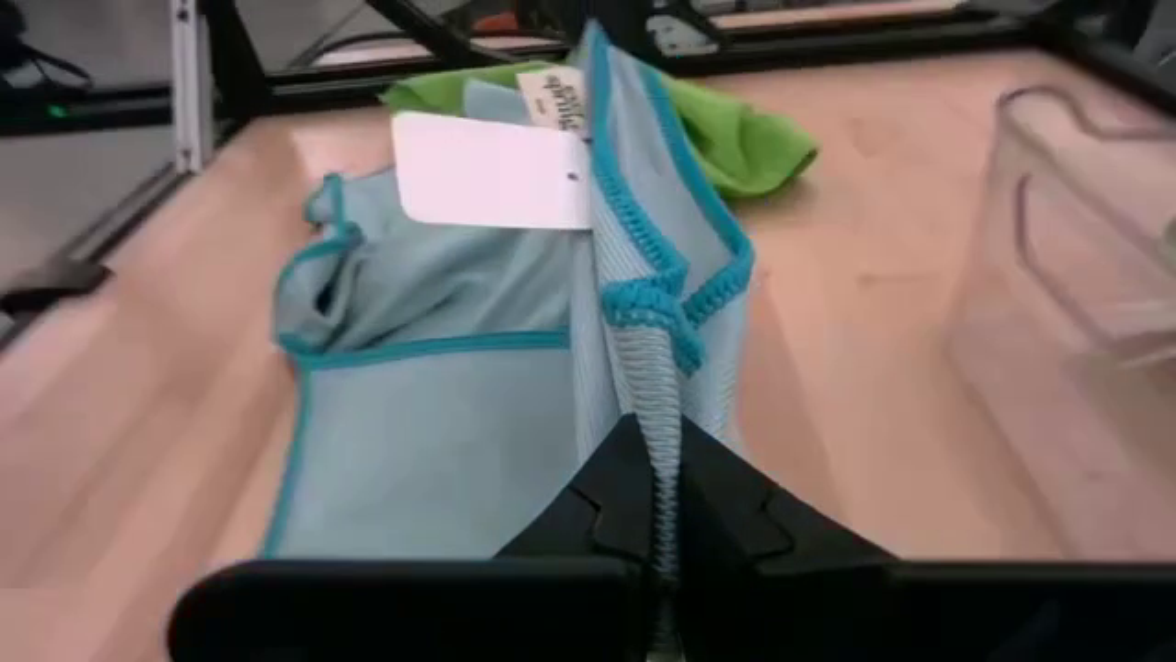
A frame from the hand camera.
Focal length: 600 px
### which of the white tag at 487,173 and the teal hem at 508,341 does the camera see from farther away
The teal hem

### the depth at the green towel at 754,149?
36.9 cm

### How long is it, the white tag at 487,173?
4.4 cm

